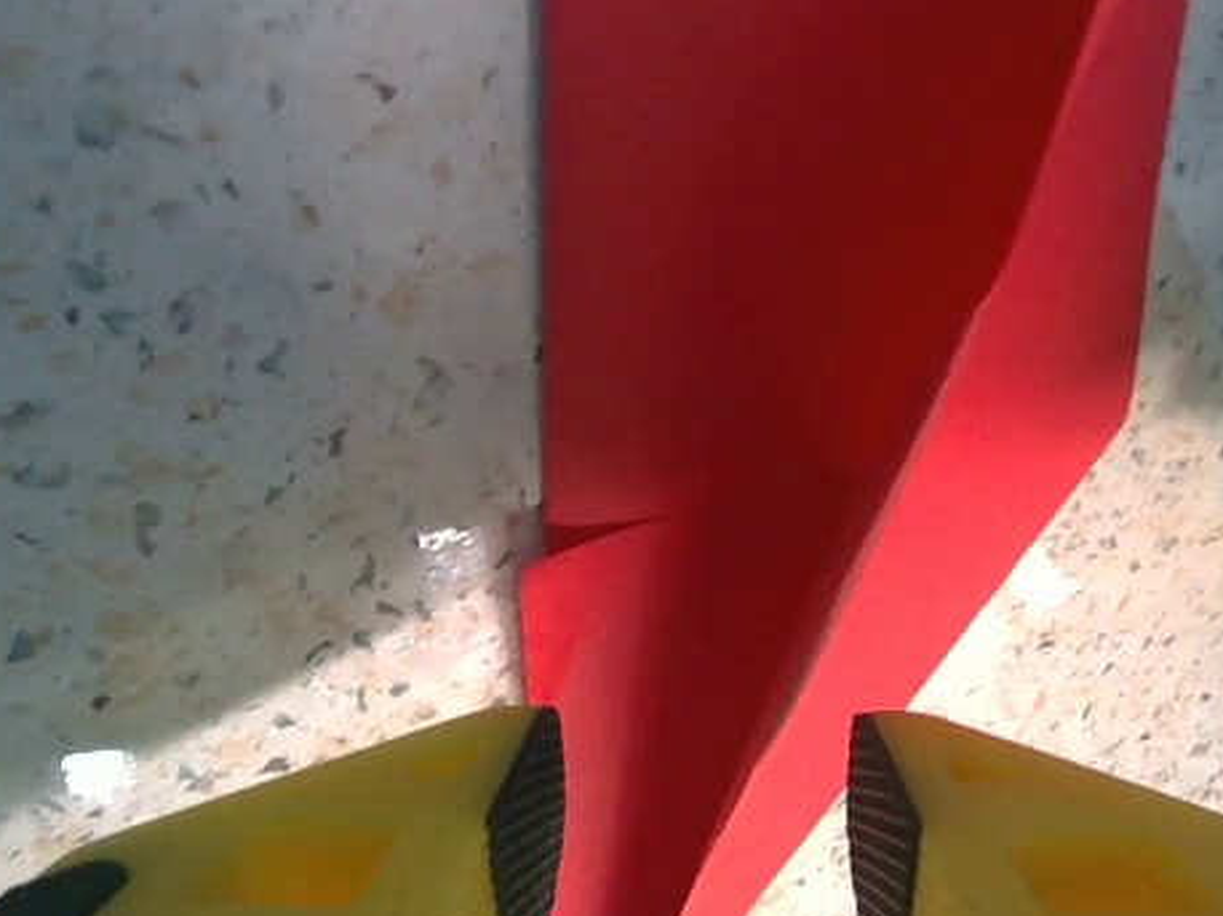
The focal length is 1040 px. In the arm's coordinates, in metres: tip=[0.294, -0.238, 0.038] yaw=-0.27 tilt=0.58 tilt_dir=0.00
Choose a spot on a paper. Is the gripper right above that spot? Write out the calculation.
Paper: pixel (853, 217)
Going straight down, the gripper lands at: (576, 616)
Offset right in the image ≈ 0.036 m
Offset up in the image ≈ 0.041 m
Image right, in the arm's axes = (cos(yaw), sin(yaw)) = (cos(-0.27), sin(-0.27)) = (0.964, -0.267)
Image up, in the arm's axes = (-sin(yaw), cos(yaw)) = (0.267, 0.964)
Move = offset right × image right + offset up × image up = 0.036 × (0.964, -0.267) + 0.041 × (0.267, 0.964) = (0.046, 0.030) m
New position = tip + move = (0.294, -0.238) + (0.046, 0.030) = (0.340, -0.208) m
Distance to move = √(0.046² + 0.030²) = 0.055 m
Lined up (within 0.02 m)? 0.055 ≥ 0.02, so no
